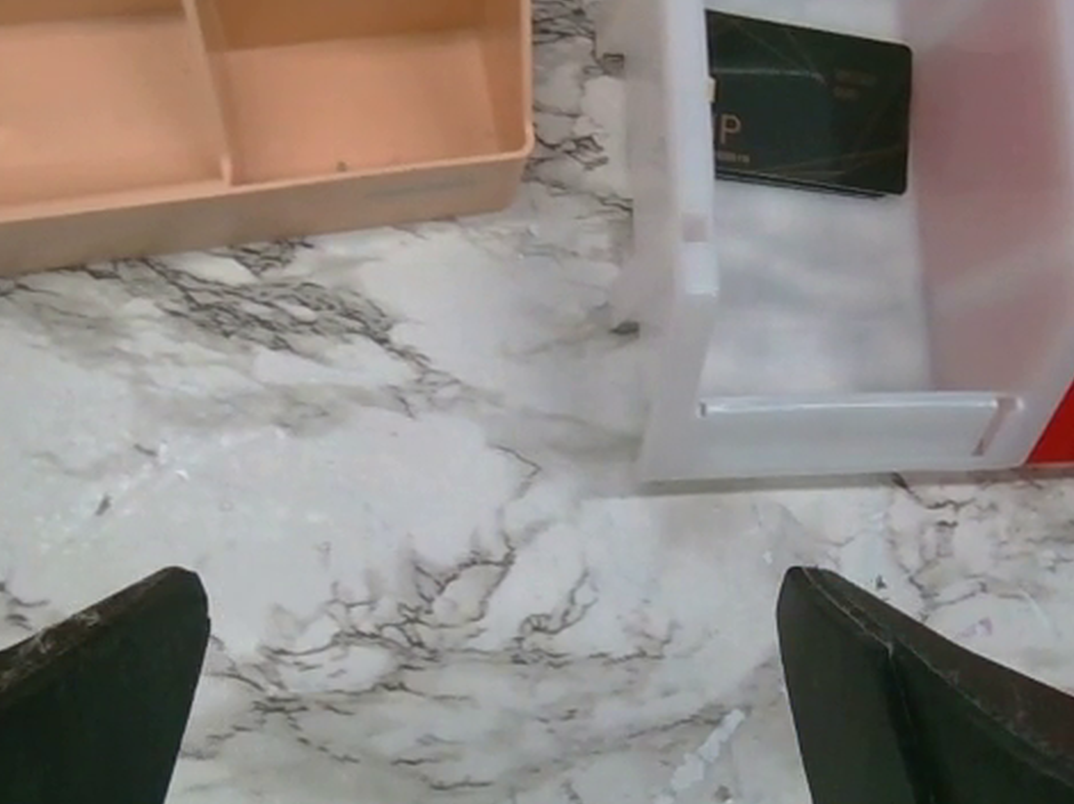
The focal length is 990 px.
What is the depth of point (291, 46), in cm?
30.6
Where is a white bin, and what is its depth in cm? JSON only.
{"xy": [867, 327], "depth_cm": 32.7}
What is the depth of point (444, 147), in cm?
31.1
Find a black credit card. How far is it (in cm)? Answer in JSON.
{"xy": [814, 87], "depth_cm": 32.7}
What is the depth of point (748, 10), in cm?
33.1
